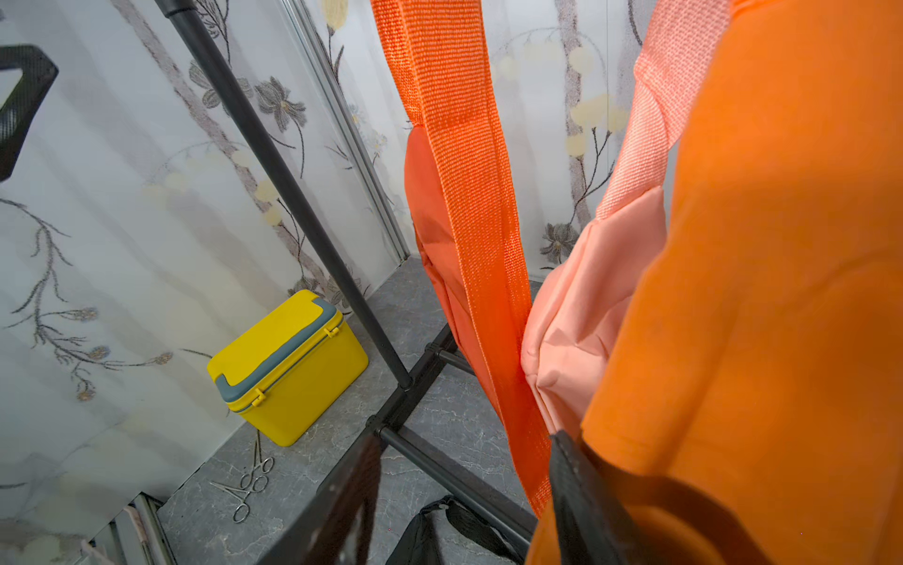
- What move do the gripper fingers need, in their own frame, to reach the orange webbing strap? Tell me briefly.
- That's 0.1 cm left, 8.8 cm up and 9.2 cm forward.
